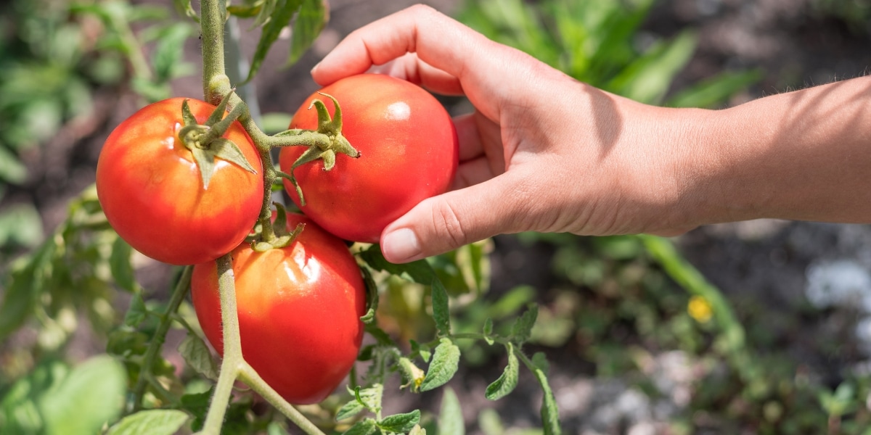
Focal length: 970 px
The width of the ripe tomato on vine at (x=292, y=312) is 6.8 centimetres.
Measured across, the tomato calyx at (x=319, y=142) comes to 4.0 centimetres.
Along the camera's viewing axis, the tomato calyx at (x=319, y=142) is 38.7 centimetres out.
